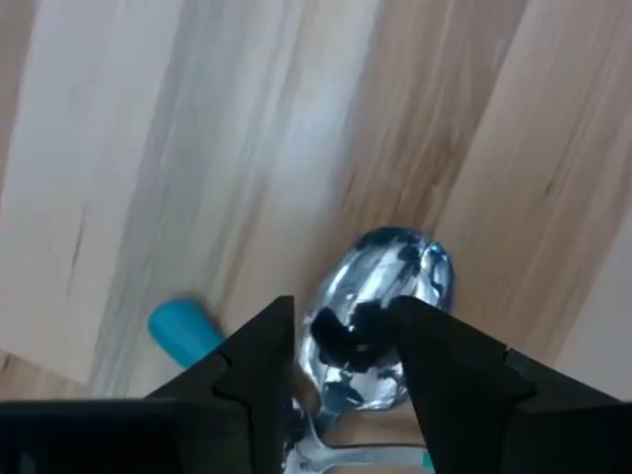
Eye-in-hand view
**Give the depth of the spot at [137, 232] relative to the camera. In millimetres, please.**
About 128 millimetres from the camera.

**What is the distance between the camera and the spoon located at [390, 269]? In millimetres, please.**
The spoon located at [390, 269] sits about 110 millimetres away.

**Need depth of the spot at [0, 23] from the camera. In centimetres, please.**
Maybe 12.4 centimetres.

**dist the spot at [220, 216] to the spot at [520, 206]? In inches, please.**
Straight line: 3.2 inches.

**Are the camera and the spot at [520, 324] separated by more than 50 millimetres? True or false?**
True.

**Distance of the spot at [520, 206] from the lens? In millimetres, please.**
Estimated at 111 millimetres.

